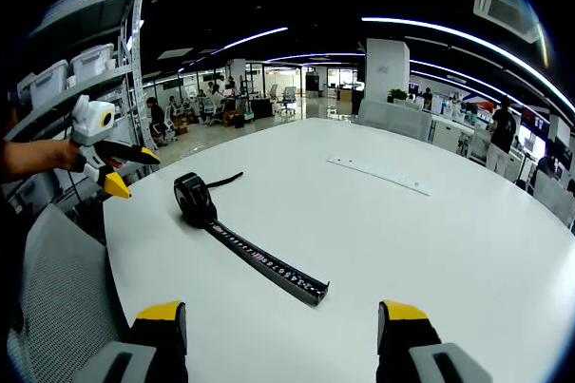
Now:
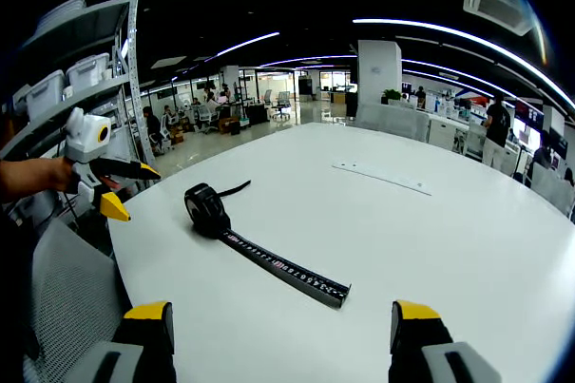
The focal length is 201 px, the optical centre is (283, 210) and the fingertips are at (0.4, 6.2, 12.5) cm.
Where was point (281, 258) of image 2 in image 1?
[262, 250]
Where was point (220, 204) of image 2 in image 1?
[207, 194]
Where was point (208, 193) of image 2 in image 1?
[195, 182]
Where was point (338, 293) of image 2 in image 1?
[316, 290]
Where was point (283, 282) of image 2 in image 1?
[262, 275]
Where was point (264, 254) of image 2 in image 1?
[246, 245]
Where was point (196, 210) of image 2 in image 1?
[183, 199]
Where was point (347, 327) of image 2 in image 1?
[326, 325]
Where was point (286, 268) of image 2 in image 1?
[265, 261]
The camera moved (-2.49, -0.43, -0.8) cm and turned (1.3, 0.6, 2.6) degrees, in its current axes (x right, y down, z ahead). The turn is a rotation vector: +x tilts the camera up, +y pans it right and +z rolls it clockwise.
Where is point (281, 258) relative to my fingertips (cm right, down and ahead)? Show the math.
In image 1: (262, 250)
Lens distortion: small
Without the rotation = (262, 250) rotated by (-1.3, -0.6, -2.6) degrees = (262, 256)
Disparity in x = 262 - 281 = -19 px
Pixels from centre = 262 - 283 = -21 px
Depth = (focal length * move right - pixels from centre * move ahead) / disparity = (201 * (-2.49) - (-21) * (-0.8)) / (-19) = (-500.49 - 16.8) / (-19) = -517.29 / (-19) = 27.2 cm
Right of the camera = (x - centre x) * depth / focal length = (281 - 283) * 27.2 / 201 = -0.3 cm
Down from the camera = (y - centre y) * depth / focal length = (258 - 210) * 27.2 / 201 = 6.5 cm
Offset = (right, down, depth) - fingertips = (-0.3, 6.5, 27.2) - (0.4, 6.2, 12.5) = (-0.7, 0.3, 14.7) cm
Between the fingers? no
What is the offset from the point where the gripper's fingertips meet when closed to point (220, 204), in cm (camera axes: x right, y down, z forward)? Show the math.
In image 1: (207, 194)
Lens distortion: too large to triangulate
Estimated depth: about 33.0 cm
Right of the camera: about -10.6 cm
Down from the camera: about -0.9 cm
Offset = (right, down, depth) - fingertips = (-10.6, -0.9, 33.0) - (0.4, 6.2, 12.5) = (-11.0, -7.1, 20.5) cm
Between the fingers? no
